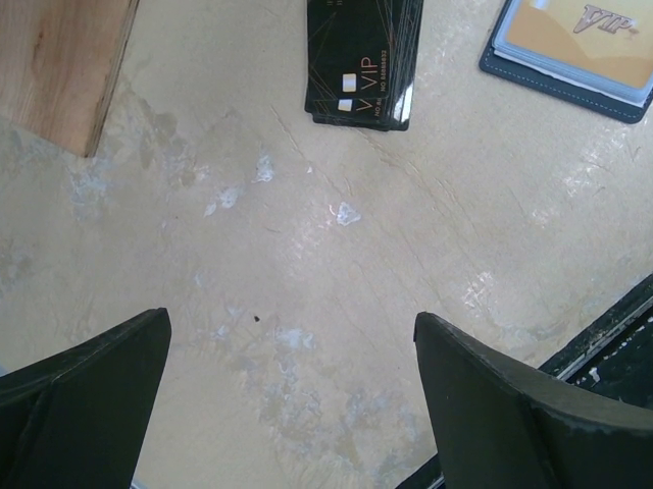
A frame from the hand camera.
- How far would I have to move to get from the point at (530, 186) to the point at (402, 43) in a straight line?
a. 0.6 in
b. 2.4 in
c. 4.9 in
d. 1.2 in
- c.
- Is the camera more than 10 in away from the point at (324, 299)?
a. Yes
b. No
- a.
- The point at (335, 67) from the point at (525, 304), distance?
a. 36.0 in
b. 17.2 in
c. 8.2 in
- c.
- For this image, determine the depth of the point at (371, 172).
a. 4.9 in
b. 7.7 in
c. 12.2 in
- c.
- For this image, determine the depth of the point at (530, 186).
a. 11.5 in
b. 33.0 in
c. 19.5 in
d. 55.8 in
- a.
